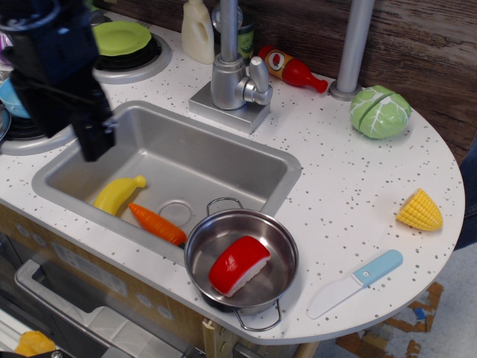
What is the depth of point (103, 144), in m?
0.346
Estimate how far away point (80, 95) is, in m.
0.297
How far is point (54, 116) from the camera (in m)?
0.369
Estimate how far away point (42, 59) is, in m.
0.290
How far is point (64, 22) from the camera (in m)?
0.291
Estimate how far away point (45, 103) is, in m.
0.355
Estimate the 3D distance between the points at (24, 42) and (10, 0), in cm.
2.8
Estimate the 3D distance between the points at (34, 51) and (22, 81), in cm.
5.7
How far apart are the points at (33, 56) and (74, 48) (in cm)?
2.7
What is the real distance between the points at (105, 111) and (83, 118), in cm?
1.6
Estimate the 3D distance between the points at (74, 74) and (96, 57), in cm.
2.4
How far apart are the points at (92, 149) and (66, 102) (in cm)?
3.7
